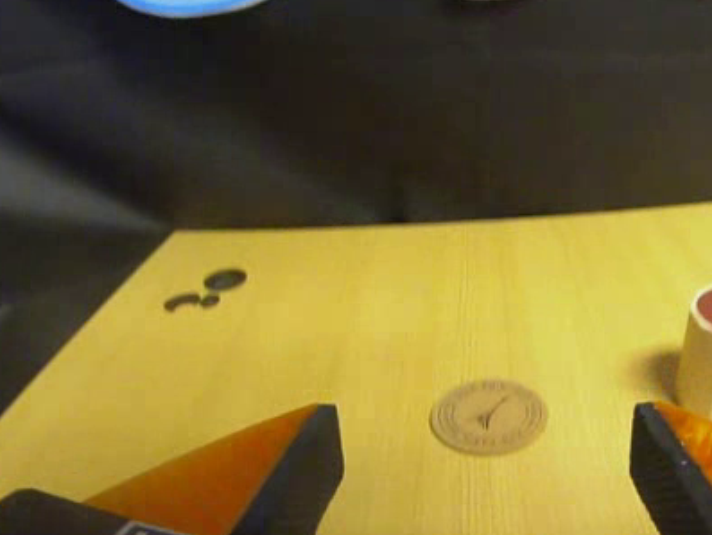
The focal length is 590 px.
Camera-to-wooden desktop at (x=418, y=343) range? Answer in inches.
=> 21.5
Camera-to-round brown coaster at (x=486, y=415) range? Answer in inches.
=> 17.5
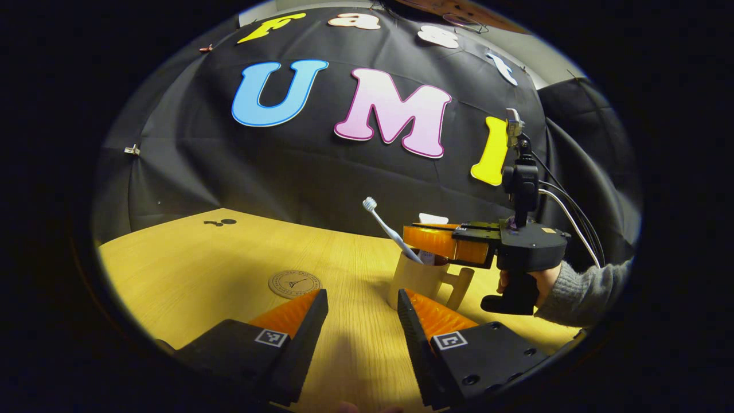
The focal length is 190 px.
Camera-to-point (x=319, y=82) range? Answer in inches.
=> 16.9
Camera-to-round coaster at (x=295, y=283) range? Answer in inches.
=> 10.9
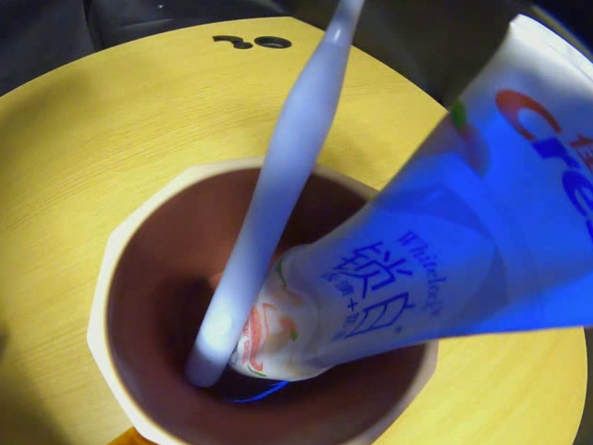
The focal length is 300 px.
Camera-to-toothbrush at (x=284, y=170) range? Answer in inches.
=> 2.8
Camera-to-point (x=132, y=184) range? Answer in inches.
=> 8.5
